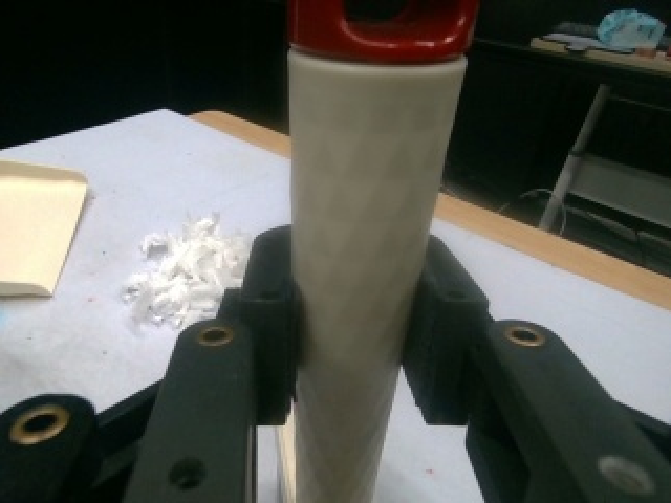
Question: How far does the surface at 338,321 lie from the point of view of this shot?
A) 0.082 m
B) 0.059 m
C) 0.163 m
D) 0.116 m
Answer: A

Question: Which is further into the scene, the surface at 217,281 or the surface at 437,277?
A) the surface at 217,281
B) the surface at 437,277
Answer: A

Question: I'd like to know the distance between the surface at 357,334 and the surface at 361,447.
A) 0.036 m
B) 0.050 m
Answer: A

